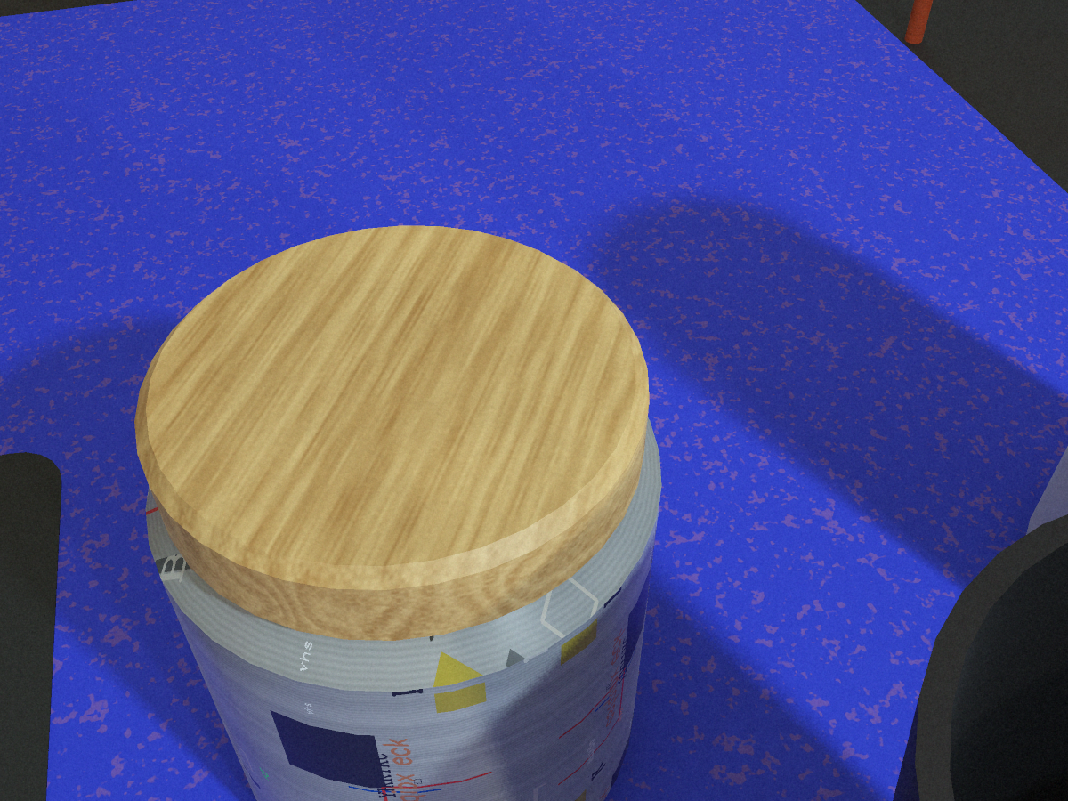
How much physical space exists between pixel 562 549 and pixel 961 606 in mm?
48

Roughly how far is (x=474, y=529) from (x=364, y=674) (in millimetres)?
25

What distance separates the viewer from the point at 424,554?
12.8cm

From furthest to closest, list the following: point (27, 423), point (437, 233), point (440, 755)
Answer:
point (27, 423), point (437, 233), point (440, 755)

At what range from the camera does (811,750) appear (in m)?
0.21

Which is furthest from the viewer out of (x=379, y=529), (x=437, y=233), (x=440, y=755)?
(x=437, y=233)

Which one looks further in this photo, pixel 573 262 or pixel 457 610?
pixel 573 262

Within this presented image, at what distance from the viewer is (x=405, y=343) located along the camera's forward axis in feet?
0.51

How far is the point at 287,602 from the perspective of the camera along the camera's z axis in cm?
13.1

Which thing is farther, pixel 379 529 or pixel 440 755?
pixel 440 755

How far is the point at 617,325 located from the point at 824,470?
4.92 inches

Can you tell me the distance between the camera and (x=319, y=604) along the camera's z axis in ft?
0.43

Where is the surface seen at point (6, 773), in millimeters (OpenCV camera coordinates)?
(-103, 73, 209)

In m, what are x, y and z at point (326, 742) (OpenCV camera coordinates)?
(-0.029, 0.048, 0.149)

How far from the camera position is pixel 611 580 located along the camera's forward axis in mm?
148

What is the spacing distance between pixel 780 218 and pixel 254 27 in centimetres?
23.1

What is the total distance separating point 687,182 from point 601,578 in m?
0.23

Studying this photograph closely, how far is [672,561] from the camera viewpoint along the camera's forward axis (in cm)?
24.4

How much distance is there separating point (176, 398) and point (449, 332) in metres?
0.04

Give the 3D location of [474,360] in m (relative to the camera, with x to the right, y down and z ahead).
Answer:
(-0.008, -0.006, 0.151)

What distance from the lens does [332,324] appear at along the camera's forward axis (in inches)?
6.18

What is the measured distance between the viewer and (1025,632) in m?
0.12

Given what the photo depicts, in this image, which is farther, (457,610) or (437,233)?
(437,233)
